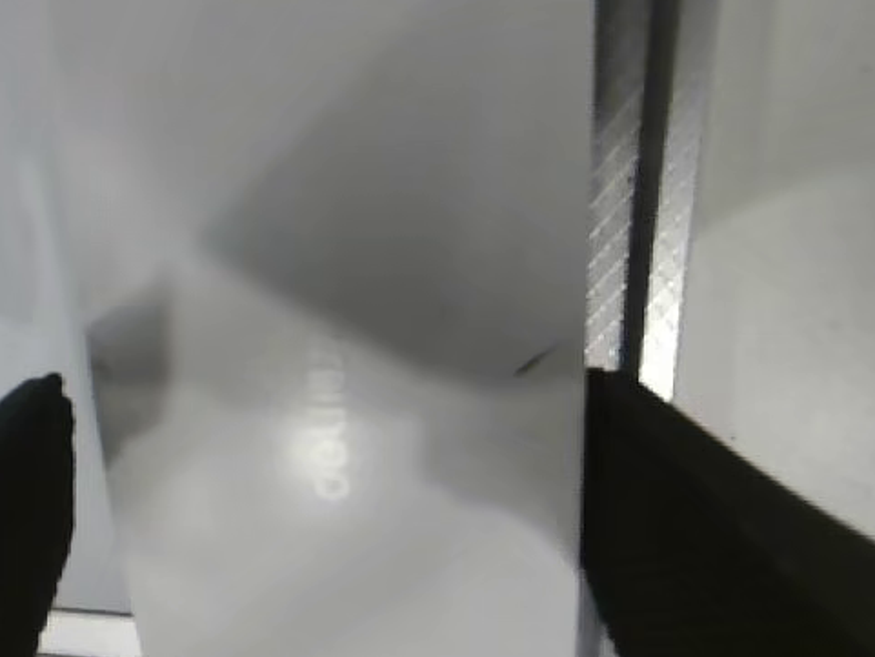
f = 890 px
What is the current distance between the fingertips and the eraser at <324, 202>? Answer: Approx. 0.037 metres
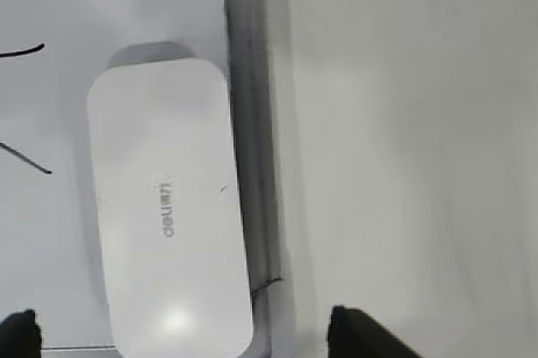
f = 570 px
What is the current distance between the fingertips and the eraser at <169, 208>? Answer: Approx. 0.119 metres
